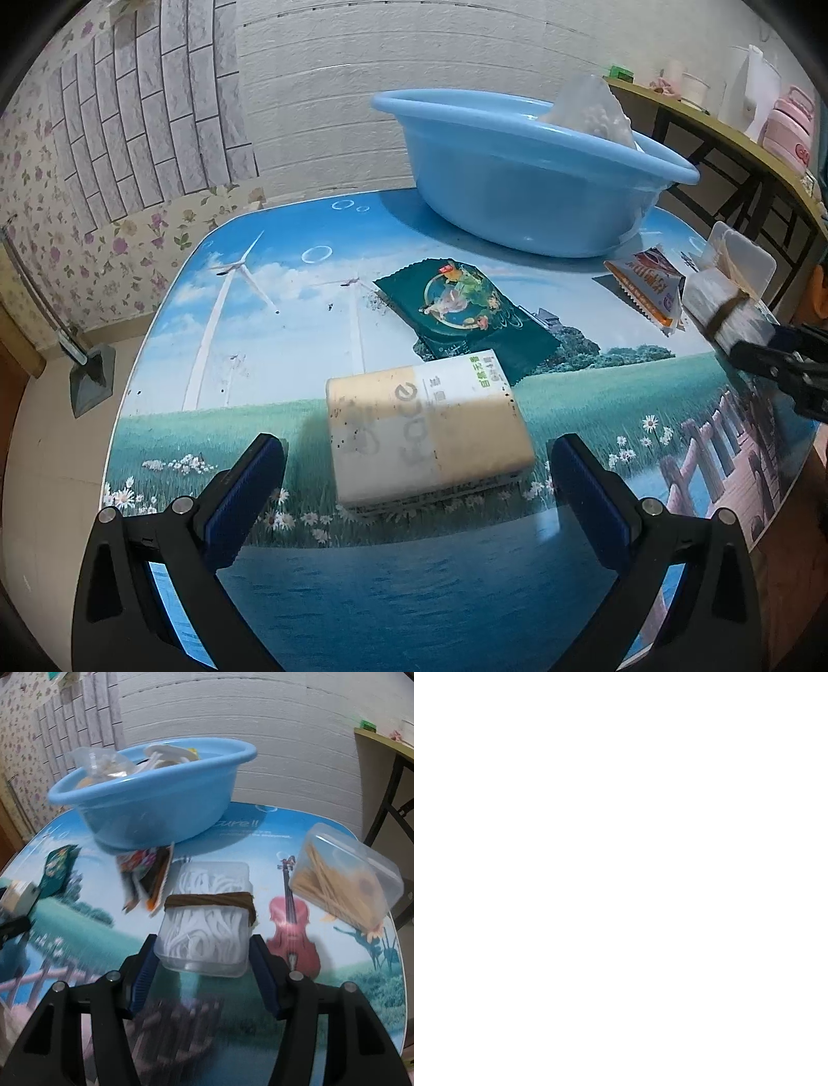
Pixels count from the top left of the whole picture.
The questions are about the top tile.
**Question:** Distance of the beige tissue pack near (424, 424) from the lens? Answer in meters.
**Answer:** 0.097 meters

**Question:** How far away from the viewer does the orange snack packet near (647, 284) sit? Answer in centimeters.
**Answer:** 15.3 centimeters

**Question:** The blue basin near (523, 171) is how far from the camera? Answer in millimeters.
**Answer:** 138 millimeters

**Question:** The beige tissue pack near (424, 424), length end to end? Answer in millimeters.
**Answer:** 62 millimeters

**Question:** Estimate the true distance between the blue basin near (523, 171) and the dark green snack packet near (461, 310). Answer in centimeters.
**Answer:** 8.1 centimeters

